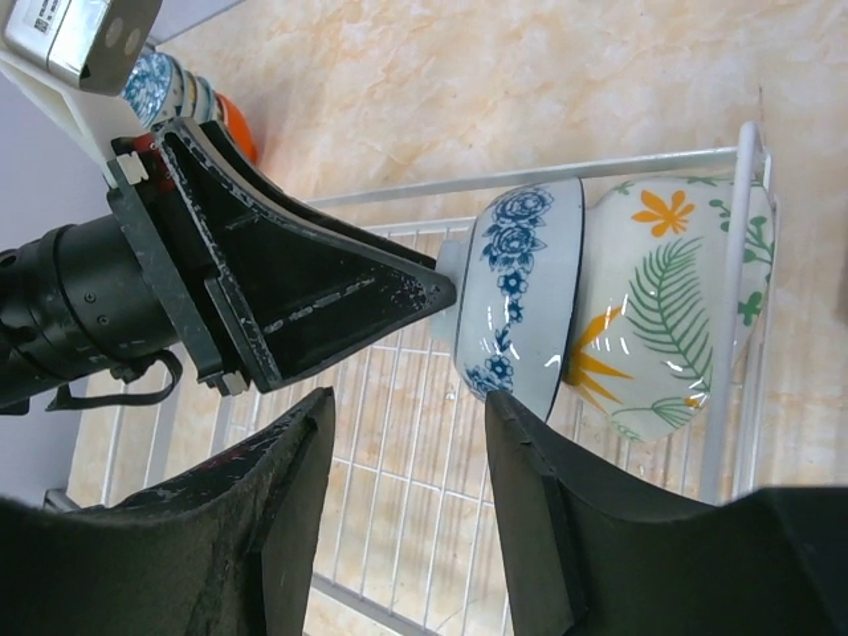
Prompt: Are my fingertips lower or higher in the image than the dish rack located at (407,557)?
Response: In the image, the fingertips appear higher than the dish rack located at (407,557).

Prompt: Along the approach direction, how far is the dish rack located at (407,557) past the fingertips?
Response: 33 mm from the fingertips.

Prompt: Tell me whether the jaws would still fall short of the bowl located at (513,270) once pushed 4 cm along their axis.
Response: yes

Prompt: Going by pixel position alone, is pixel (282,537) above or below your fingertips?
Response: In the 2D image, pixel (282,537) is below the fingertips.

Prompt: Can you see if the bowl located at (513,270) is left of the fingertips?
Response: no

